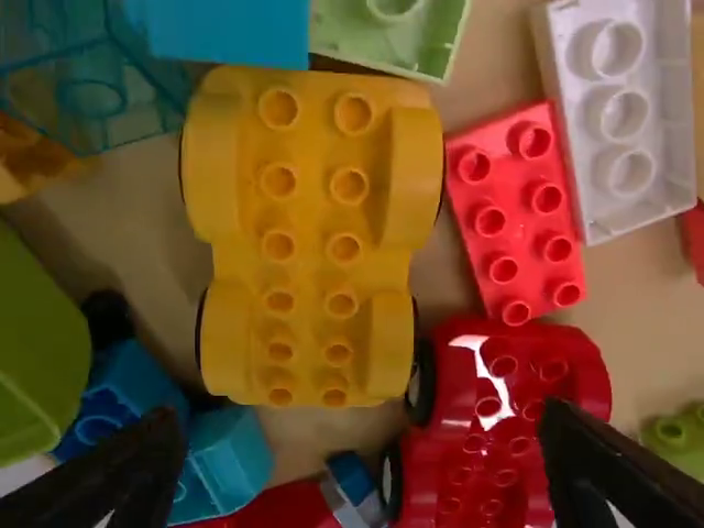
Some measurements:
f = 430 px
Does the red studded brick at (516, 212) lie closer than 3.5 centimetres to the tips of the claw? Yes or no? No.
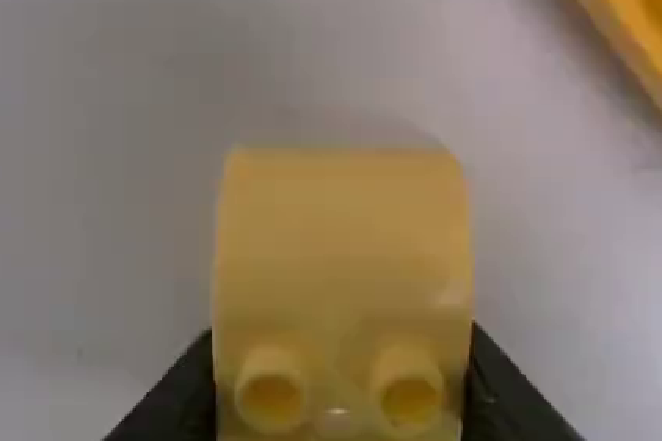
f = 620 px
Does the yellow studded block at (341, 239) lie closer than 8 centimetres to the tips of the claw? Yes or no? Yes.
